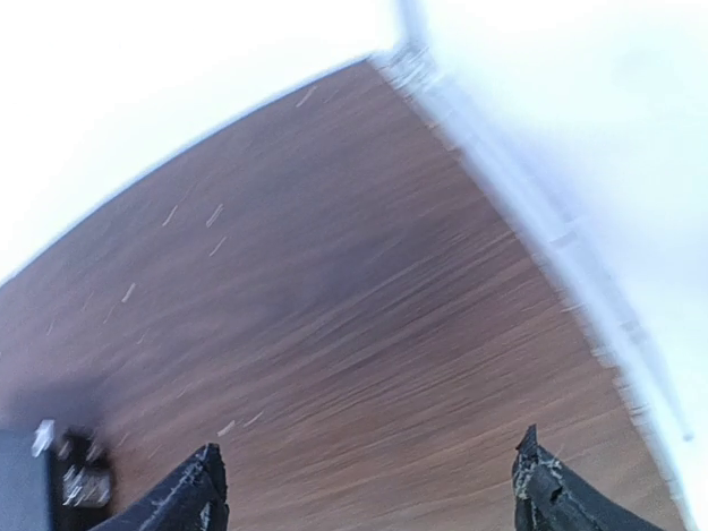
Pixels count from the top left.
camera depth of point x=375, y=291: 10.3 in.
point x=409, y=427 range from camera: 8.5 in.
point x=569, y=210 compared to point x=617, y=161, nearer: Point x=617, y=161.
